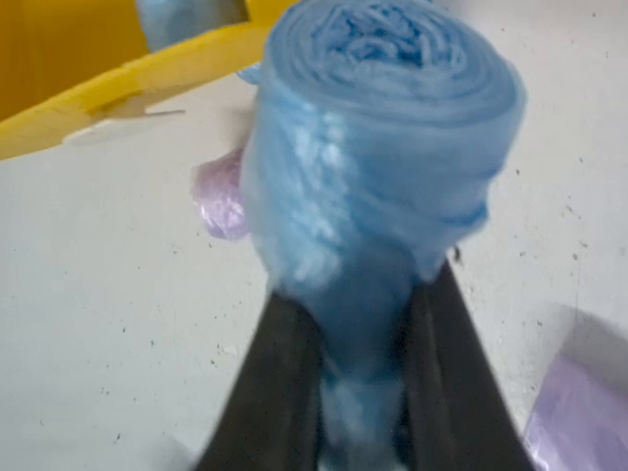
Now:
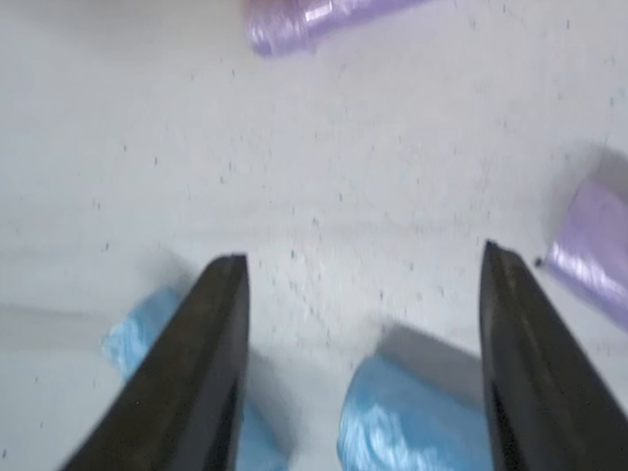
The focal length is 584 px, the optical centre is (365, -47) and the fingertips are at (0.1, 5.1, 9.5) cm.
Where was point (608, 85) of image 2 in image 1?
[569, 238]
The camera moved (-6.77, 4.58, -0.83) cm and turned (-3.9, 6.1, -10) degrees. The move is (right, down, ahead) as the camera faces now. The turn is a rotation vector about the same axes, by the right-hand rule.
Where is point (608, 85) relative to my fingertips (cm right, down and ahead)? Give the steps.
Same point in image 1: (569, 238)
Lens distortion: small
Corrected for the turn = (569, 238) rotated by (3.9, -6.1, 10) degrees = (451, 208)
Parallax in x = 451 − 608 = -157 px
Pixels from centre = 451 − 365 = 86 px
Depth = (focal length × move right − pixels from centre × move ahead) / parallax = (584 × (-6.77) − 86 × (-0.83)) / (-157) = (-3953.68 − (-71.38)) / (-157) = -3882.3 / (-157) = 24.7 cm
Right of the camera ≈ 10.3 cm
Down from the camera ≈ 5.2 cm
From the fingertips = (right, down, depth) − fingertips = (10.3, 5.2, 24.7) − (0.1, 5.1, 9.5) = (10.2, 0.1, 15.2) cm
If I closed now, would that point be between the fingertips? no
